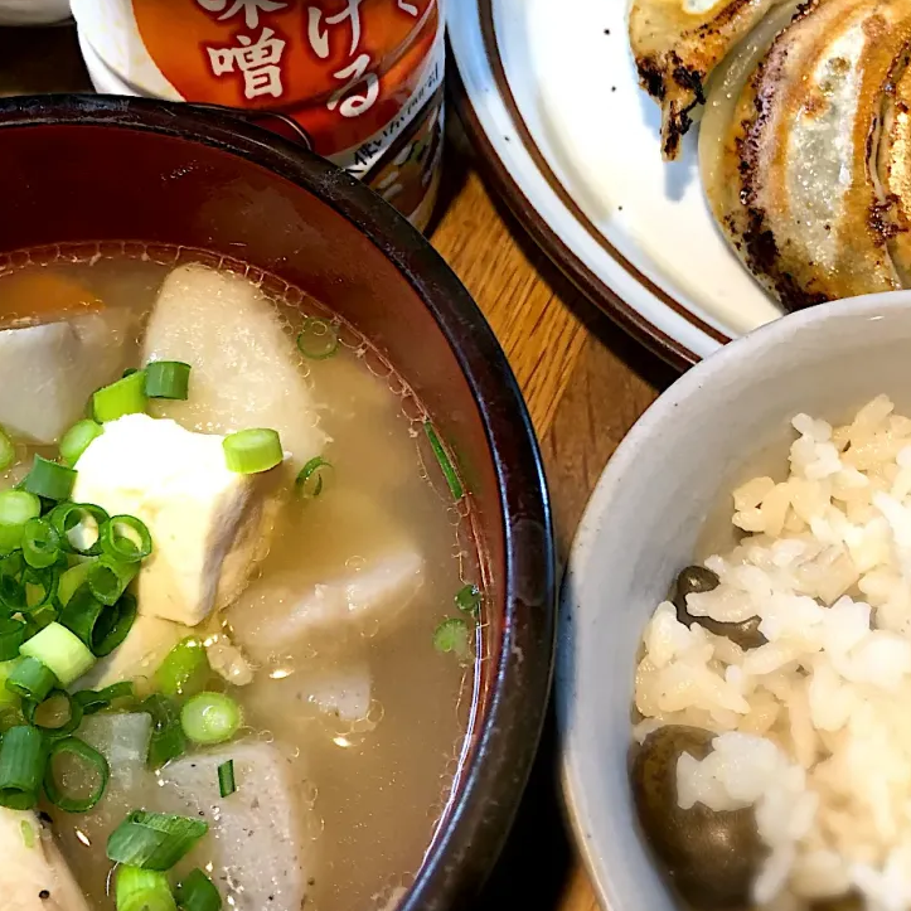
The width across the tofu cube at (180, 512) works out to 2.6 centimeters.
